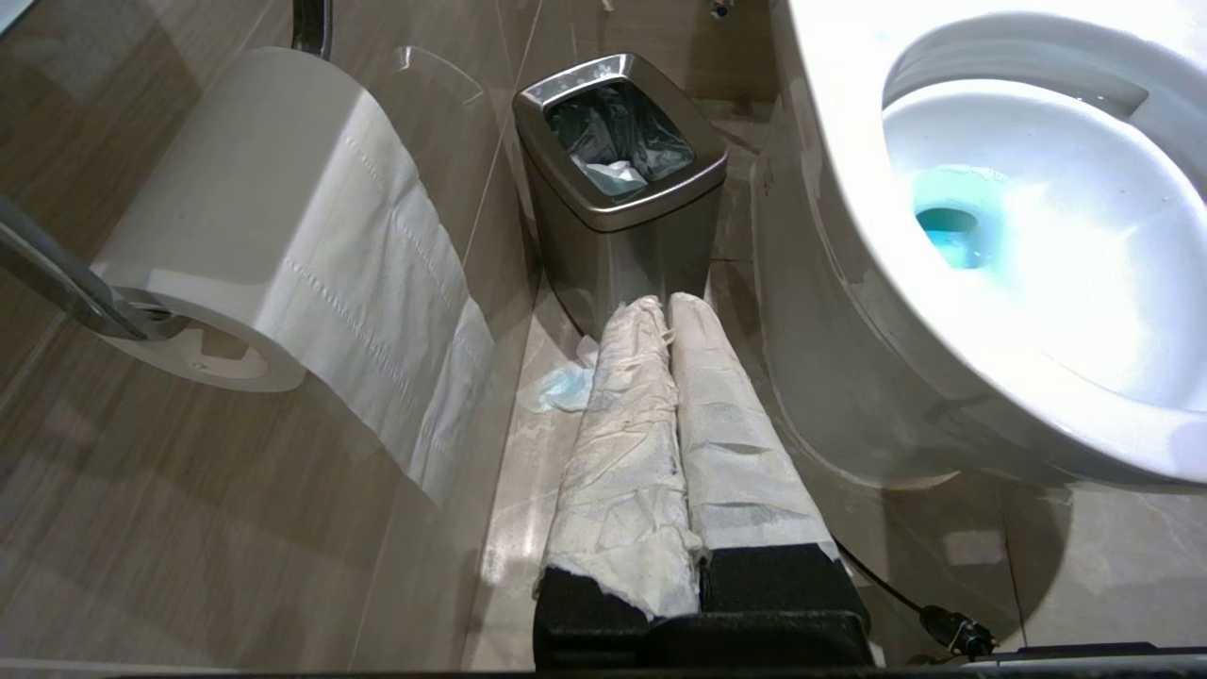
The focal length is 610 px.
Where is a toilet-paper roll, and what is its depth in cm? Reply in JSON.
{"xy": [278, 237], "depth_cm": 18.6}
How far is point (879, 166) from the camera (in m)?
0.455
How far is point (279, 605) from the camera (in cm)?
35.3
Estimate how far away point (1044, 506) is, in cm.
75.5
